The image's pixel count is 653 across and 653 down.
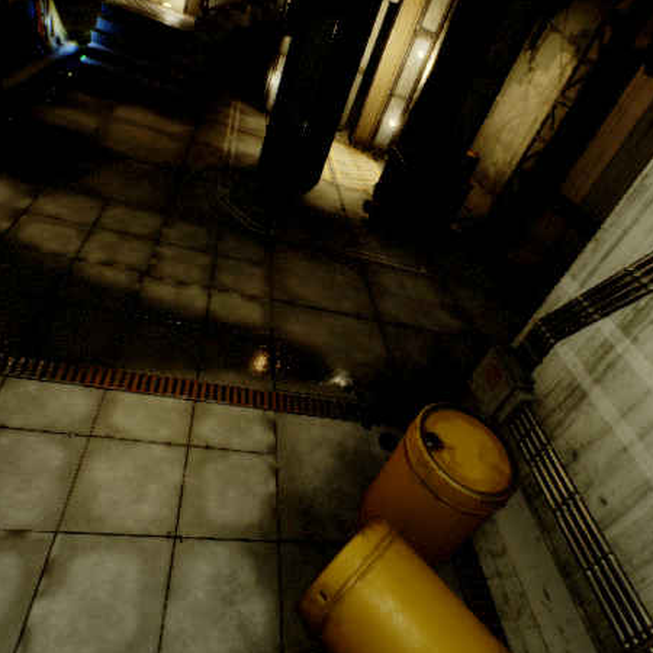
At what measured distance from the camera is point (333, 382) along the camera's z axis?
510 cm

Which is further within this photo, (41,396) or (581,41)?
(581,41)

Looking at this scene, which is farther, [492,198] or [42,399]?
[492,198]

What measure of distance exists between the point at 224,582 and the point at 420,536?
138 cm

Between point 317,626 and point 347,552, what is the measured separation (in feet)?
1.51

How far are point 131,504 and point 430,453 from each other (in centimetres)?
216

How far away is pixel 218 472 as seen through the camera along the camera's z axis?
386 centimetres

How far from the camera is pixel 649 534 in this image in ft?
10.3

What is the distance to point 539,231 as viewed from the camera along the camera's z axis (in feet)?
31.3

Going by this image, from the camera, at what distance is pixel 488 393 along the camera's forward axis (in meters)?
4.60

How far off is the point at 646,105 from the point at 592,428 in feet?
22.5

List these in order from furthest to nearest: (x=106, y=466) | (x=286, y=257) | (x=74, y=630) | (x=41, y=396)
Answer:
(x=286, y=257) → (x=41, y=396) → (x=106, y=466) → (x=74, y=630)

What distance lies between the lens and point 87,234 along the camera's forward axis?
5593 millimetres

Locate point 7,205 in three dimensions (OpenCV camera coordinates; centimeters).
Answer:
(-378, -145, 550)

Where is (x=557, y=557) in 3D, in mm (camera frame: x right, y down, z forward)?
(1841, 1827, 3780)

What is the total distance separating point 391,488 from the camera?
3444 mm

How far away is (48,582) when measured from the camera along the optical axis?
116 inches

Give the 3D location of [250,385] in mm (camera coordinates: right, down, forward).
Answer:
(-754, 571, 4666)

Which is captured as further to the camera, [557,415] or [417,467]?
[557,415]

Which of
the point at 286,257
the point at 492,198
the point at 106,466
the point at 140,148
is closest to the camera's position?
the point at 106,466

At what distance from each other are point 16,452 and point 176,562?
1.41 meters

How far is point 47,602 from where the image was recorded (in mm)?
2872

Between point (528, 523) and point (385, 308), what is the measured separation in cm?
331
